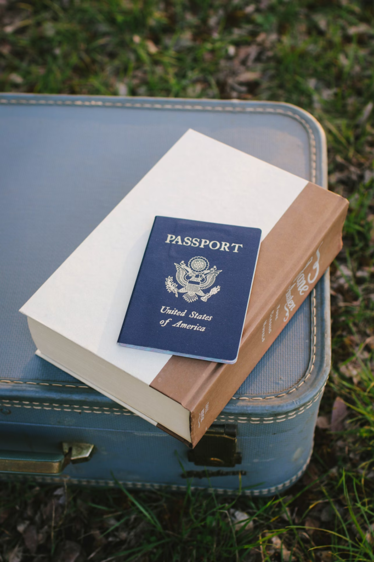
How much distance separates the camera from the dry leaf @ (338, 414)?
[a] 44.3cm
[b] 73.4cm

[b] 73.4cm

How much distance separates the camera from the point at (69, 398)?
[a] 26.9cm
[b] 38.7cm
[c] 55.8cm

[c] 55.8cm

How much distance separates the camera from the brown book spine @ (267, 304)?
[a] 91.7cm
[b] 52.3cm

[b] 52.3cm

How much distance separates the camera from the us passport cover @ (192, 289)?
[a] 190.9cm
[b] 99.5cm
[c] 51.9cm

[c] 51.9cm

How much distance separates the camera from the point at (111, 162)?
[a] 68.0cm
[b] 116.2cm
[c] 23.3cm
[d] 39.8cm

[a] 68.0cm

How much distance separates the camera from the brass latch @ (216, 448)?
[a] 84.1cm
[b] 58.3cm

[b] 58.3cm

